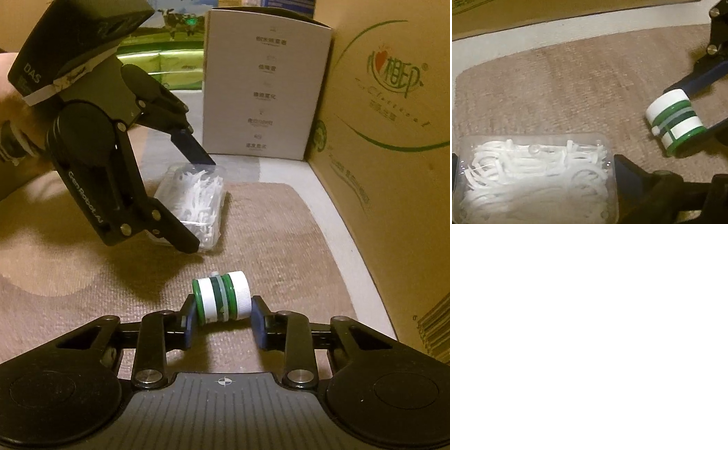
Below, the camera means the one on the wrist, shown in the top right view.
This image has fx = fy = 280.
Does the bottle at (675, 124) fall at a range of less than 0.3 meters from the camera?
yep
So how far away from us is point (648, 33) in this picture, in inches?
around 9.6 inches
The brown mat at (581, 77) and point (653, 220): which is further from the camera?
the brown mat at (581, 77)
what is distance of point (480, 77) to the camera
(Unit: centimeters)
around 20.3 centimeters
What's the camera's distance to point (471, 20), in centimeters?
around 21.3 centimeters
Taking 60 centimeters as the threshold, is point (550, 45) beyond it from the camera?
nope
